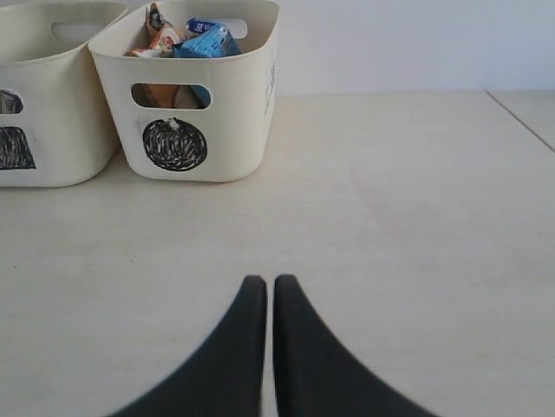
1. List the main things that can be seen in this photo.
Two bins, some wrapped packets, a pale surface, gripper fingers
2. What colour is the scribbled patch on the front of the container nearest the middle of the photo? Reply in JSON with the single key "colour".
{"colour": "black"}
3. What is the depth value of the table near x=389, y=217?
42.4 cm
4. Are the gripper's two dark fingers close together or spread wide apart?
Close together
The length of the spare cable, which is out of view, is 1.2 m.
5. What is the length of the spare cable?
1.2 m
